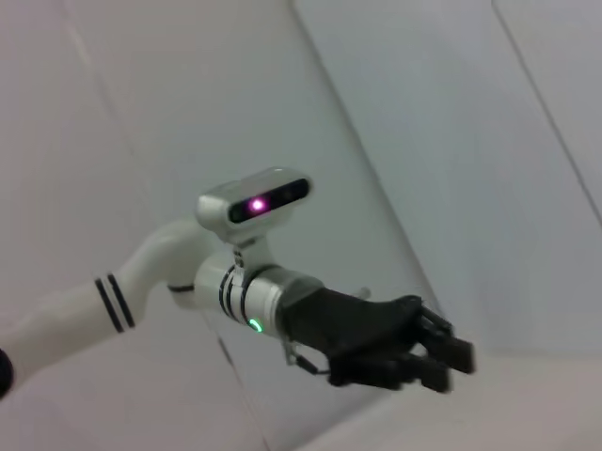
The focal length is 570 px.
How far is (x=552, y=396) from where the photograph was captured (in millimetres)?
674

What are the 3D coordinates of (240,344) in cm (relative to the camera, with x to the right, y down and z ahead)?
(-10.6, 18.6, 90.0)

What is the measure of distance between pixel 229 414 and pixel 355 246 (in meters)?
0.341

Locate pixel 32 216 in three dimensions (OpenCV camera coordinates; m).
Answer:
(-0.392, -0.015, 0.821)

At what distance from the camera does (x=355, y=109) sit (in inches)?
38.69

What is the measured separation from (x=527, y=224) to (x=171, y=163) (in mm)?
532

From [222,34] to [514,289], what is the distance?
61.4 cm

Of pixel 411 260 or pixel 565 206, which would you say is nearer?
pixel 565 206

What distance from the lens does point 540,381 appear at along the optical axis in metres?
0.726

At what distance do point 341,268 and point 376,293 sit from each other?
3.02 inches

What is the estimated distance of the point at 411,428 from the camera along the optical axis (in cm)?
73.4

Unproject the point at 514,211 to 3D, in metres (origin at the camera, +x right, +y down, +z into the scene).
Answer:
(0.282, -0.021, 0.780)

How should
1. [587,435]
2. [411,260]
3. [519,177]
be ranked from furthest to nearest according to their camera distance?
[411,260] → [519,177] → [587,435]

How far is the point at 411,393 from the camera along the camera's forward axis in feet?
2.793

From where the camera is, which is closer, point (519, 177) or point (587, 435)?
point (587, 435)

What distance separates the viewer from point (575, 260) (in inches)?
28.71

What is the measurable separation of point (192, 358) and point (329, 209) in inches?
13.02

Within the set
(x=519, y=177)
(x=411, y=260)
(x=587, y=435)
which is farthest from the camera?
(x=411, y=260)

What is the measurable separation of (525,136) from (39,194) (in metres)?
0.673

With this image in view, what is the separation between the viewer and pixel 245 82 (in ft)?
3.124

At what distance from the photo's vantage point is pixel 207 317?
885 millimetres

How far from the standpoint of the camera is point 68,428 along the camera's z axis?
2.658 feet
